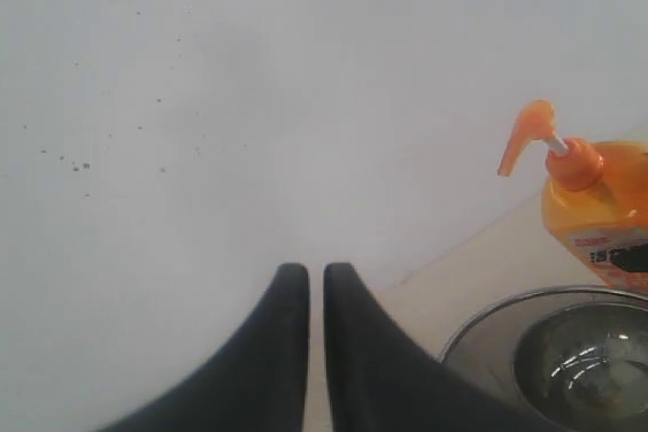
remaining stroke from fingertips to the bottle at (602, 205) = 0.288 metres
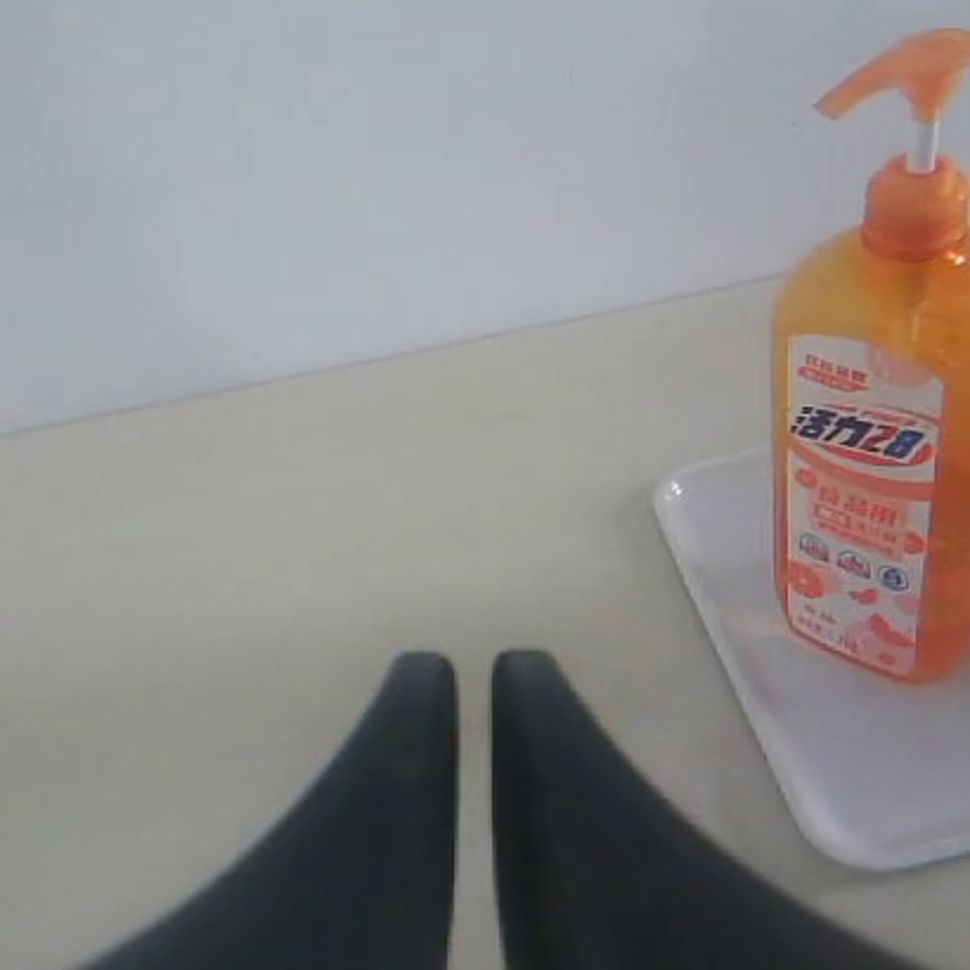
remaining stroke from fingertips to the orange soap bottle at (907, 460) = 0.321 metres
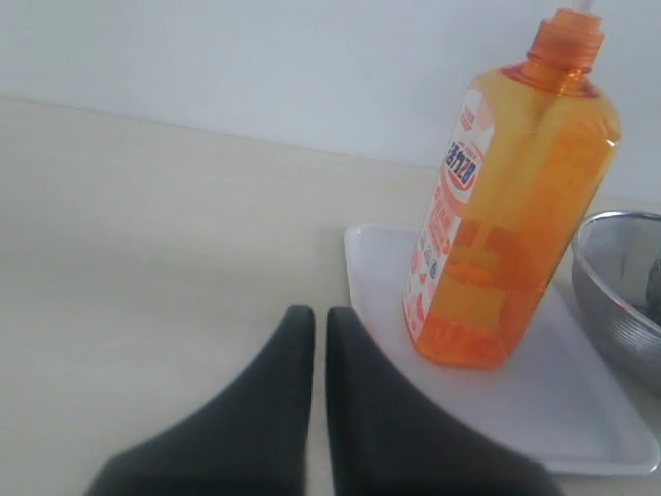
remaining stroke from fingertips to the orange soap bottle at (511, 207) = 0.178 metres
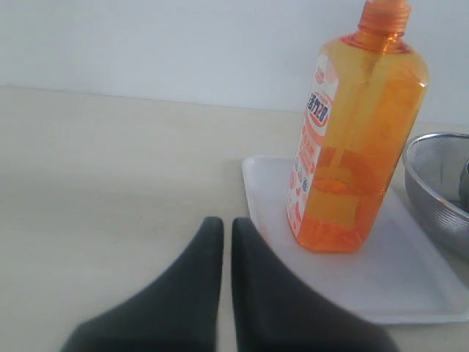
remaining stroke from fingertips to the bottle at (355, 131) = 0.179 metres
